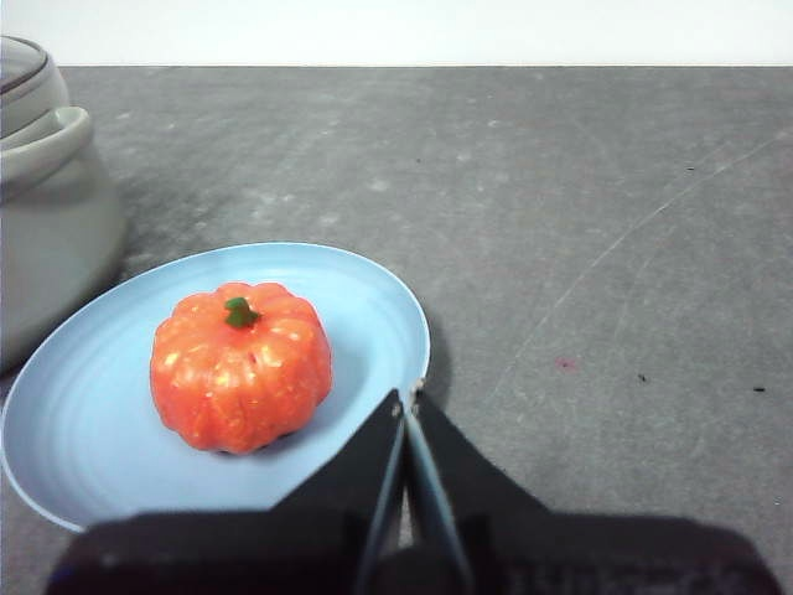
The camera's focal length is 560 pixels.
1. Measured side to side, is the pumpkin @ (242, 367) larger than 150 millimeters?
nope
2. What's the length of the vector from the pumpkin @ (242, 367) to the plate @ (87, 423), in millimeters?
105
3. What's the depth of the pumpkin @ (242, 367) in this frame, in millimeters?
226
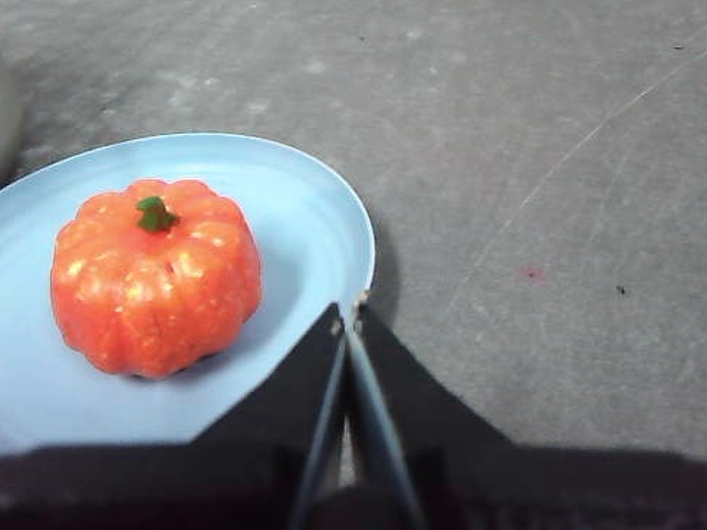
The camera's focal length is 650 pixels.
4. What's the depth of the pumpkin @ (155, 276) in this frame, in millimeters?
226
